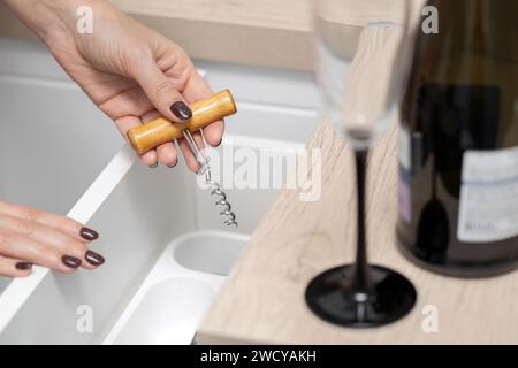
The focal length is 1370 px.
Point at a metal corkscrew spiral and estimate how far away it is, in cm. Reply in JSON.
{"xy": [211, 182], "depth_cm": 104.7}
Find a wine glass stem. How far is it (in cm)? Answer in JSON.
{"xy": [362, 245], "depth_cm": 73.5}
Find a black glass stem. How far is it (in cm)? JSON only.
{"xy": [360, 282], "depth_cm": 74.5}
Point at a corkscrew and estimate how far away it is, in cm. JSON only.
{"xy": [185, 130], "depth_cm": 100.5}
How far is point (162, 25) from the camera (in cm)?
111.3
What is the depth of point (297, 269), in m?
0.776
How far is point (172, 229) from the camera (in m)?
1.143
